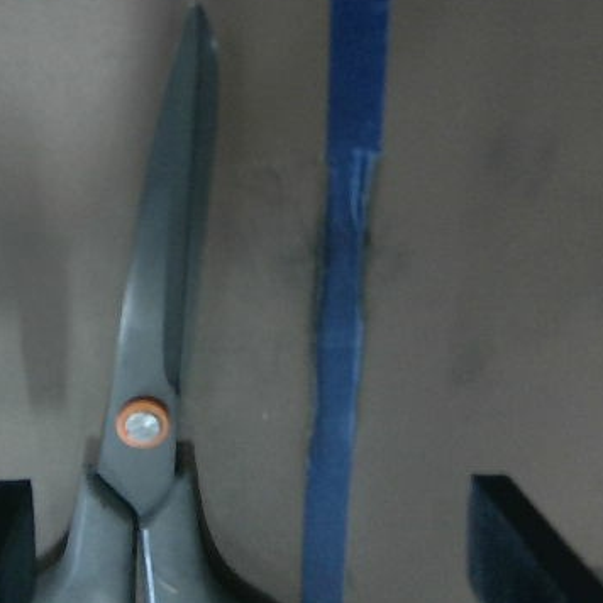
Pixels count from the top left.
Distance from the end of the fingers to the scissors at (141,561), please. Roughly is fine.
3 cm

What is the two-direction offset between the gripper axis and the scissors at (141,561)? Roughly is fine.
2 cm left / 2 cm down

